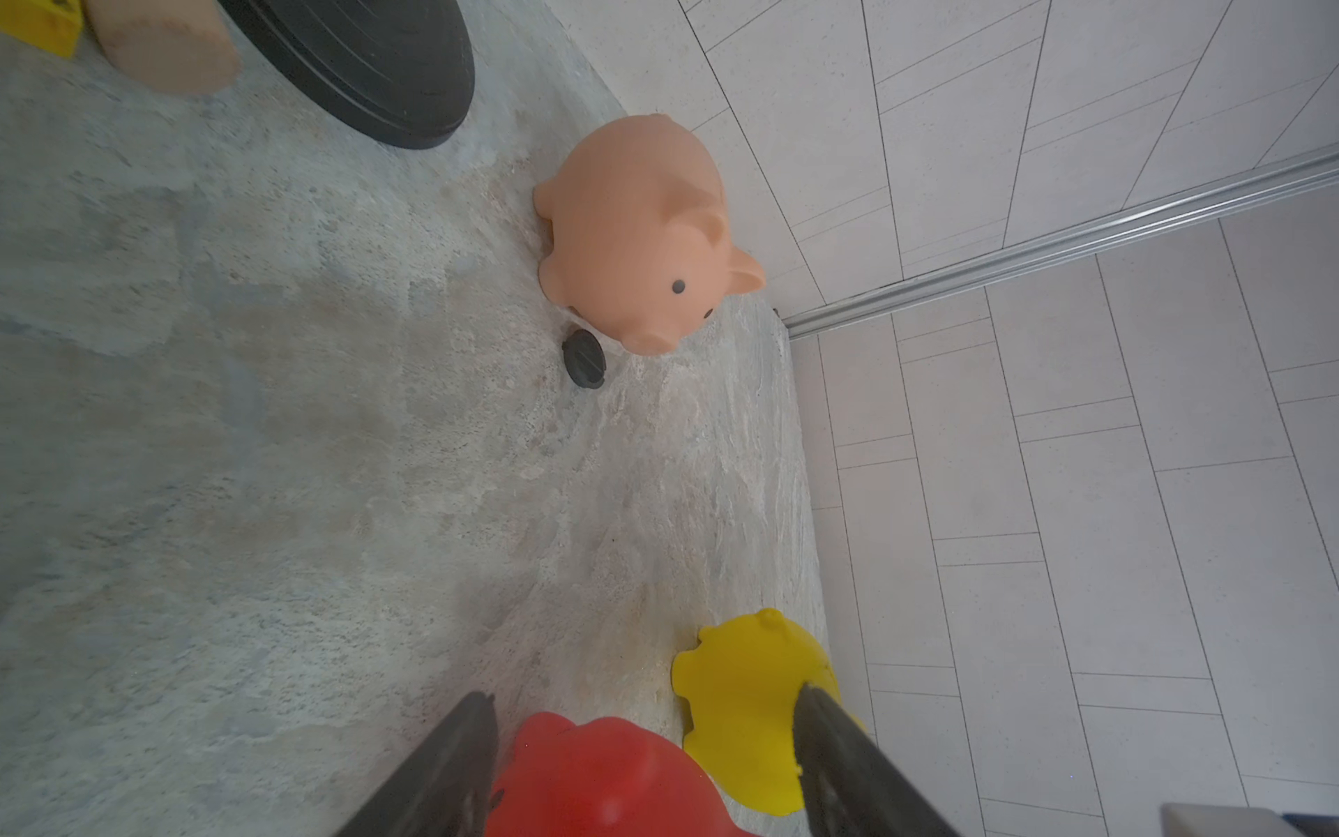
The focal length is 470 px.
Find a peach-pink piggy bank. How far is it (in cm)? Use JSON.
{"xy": [644, 266], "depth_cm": 23.1}
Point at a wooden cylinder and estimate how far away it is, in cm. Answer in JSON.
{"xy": [164, 42], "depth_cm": 12.2}
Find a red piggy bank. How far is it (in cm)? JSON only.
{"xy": [597, 780], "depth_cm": 14.5}
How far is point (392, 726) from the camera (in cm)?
16.2
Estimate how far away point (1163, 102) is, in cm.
48.0
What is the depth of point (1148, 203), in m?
0.622
